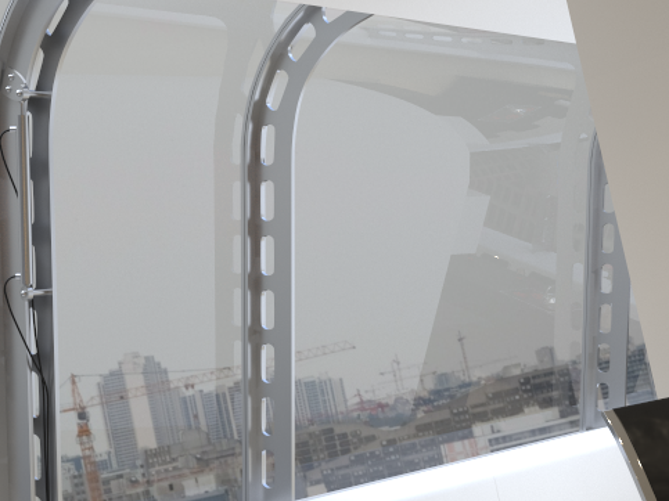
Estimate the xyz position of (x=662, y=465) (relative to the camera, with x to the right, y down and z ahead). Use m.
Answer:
(1.06, 0.70, 4.02)

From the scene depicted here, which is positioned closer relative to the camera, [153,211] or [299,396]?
[153,211]

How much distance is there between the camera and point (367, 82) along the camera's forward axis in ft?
23.8

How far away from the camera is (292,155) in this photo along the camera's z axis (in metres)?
6.55

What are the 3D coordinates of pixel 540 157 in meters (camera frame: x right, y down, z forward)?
(1.43, -0.64, 8.79)

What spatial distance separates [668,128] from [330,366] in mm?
3035

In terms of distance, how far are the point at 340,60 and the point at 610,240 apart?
342cm

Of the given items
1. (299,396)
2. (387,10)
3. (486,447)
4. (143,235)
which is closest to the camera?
(387,10)

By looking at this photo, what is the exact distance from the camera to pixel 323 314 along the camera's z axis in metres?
7.21

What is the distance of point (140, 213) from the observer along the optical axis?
6197 millimetres

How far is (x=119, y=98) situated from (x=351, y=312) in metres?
2.10

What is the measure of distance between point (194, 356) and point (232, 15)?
1.76m

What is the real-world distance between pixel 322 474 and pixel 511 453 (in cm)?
159

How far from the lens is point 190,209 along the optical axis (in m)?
6.44

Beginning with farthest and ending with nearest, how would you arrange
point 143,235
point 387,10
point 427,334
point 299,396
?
point 427,334, point 299,396, point 143,235, point 387,10

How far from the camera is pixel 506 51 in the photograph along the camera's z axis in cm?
787

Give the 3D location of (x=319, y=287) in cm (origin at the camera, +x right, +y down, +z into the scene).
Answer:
(-9, 22, 718)

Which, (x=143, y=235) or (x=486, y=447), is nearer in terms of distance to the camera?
(x=143, y=235)

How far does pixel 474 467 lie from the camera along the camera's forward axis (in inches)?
307

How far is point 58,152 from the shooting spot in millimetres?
5828

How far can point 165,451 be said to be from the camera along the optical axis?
6.35 m

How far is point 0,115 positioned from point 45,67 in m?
0.32

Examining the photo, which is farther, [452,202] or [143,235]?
[452,202]
